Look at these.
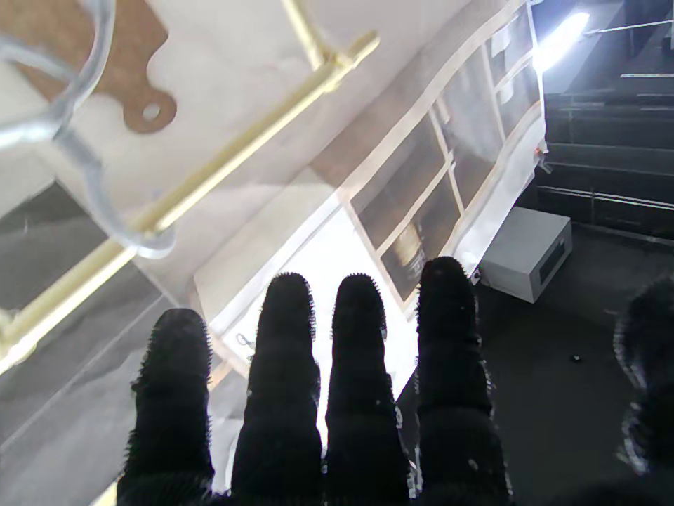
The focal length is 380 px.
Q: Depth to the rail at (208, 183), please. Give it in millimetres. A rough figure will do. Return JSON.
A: {"estimate_mm": 258}
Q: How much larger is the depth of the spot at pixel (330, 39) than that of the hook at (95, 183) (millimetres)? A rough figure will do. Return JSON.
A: {"estimate_mm": 157}
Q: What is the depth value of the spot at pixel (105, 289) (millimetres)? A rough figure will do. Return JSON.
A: {"estimate_mm": 463}
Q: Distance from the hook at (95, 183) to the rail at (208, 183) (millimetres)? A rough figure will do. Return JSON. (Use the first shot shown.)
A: {"estimate_mm": 260}
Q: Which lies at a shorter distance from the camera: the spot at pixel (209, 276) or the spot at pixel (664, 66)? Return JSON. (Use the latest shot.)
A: {"estimate": "spot at pixel (209, 276)"}
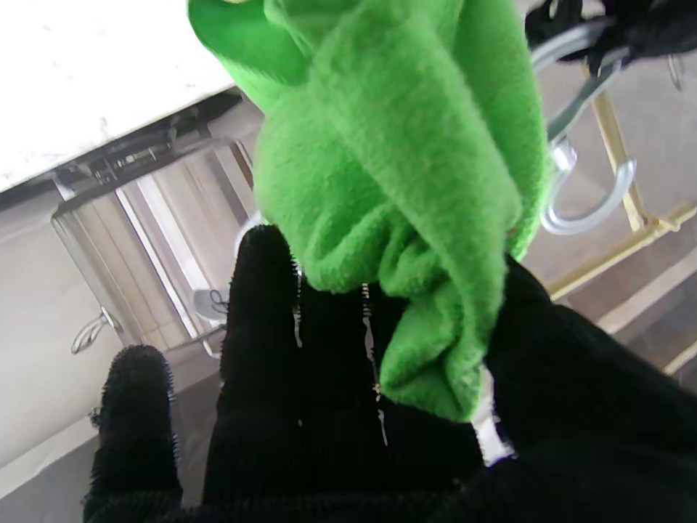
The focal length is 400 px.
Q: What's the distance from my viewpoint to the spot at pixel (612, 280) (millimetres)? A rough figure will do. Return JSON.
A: {"estimate_mm": 699}
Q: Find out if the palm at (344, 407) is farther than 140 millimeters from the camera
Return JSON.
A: {"estimate": false}
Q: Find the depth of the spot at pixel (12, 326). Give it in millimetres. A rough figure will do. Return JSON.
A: {"estimate_mm": 490}
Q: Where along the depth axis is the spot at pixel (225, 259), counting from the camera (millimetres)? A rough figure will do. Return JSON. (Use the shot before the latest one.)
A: {"estimate_mm": 550}
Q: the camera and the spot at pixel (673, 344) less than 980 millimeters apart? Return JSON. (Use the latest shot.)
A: {"estimate": true}
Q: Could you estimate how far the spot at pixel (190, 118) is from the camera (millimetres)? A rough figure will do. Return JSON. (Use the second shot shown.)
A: {"estimate_mm": 552}
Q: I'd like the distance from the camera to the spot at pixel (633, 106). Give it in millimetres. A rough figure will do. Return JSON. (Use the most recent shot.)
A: {"estimate_mm": 732}
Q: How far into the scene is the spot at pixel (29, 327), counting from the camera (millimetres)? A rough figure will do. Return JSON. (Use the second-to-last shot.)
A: {"estimate_mm": 222}
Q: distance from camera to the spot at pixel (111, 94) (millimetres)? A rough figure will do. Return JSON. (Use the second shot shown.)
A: {"estimate_mm": 395}
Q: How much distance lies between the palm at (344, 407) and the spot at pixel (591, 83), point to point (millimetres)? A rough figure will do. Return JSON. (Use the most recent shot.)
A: {"estimate_mm": 219}
